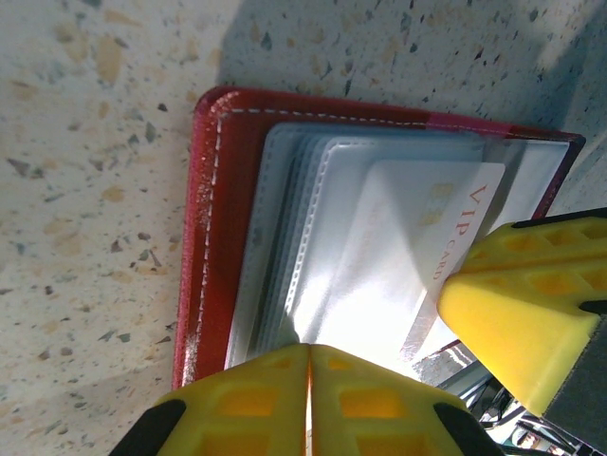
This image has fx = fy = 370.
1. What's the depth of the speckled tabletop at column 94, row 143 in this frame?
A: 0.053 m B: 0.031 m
A: 0.053 m
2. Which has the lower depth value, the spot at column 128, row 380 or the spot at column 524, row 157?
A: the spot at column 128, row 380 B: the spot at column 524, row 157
A: the spot at column 128, row 380
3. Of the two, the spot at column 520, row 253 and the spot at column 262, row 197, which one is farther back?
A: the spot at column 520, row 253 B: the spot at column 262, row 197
A: the spot at column 520, row 253
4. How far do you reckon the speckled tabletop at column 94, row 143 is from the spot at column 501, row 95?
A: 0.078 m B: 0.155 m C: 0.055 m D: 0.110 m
D: 0.110 m
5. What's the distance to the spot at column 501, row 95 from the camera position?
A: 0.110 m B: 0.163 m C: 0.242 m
A: 0.110 m
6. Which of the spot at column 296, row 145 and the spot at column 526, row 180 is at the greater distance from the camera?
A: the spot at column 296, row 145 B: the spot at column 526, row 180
B: the spot at column 526, row 180
